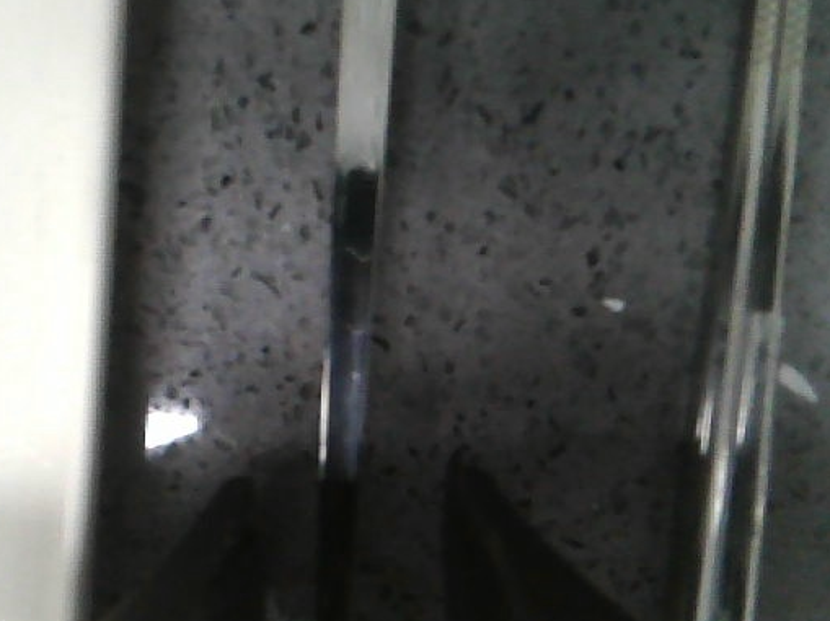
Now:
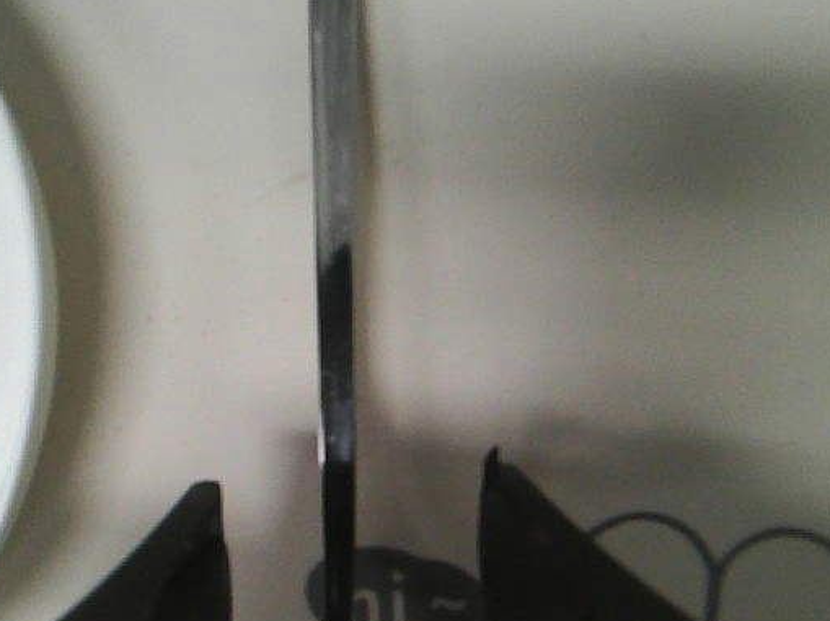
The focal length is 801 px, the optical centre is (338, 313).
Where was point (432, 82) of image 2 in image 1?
out of view
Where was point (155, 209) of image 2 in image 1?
out of view
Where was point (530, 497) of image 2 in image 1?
on the gripper
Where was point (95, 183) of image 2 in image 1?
out of view
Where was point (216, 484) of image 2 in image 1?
on the gripper
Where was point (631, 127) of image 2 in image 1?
out of view
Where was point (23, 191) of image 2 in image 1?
out of view
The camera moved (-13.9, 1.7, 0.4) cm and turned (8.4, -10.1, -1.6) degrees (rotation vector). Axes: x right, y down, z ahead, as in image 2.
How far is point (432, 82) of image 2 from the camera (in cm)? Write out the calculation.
Same point in image 1: out of view, so can't triangulate
Depth ≈ 14.2 cm
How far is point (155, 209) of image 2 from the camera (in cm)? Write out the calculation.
Same point in image 1: out of view, so can't triangulate
Depth ≈ 14.8 cm
